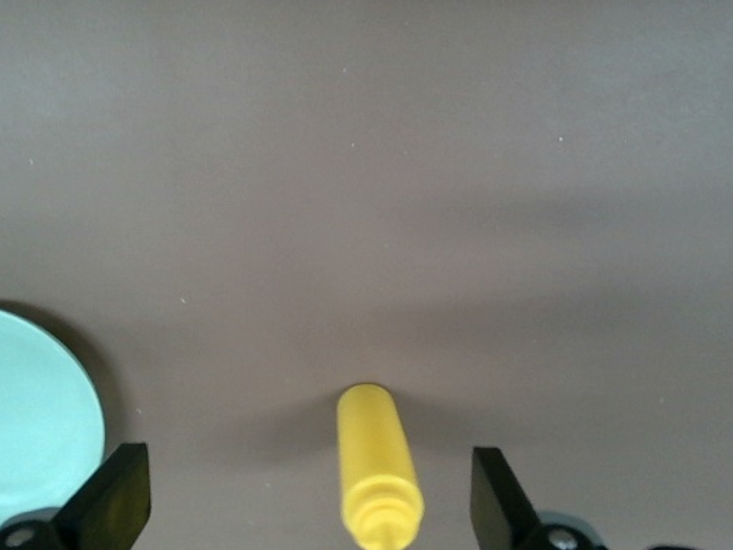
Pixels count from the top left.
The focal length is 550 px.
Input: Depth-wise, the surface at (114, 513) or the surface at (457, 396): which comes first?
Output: The surface at (114, 513).
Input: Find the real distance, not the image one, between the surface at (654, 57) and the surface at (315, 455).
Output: Approx. 41.8 cm.
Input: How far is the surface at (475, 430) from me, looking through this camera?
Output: Approx. 47.8 cm.
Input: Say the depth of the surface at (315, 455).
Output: Approx. 47.3 cm.
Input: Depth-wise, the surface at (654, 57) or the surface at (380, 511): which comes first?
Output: The surface at (380, 511).
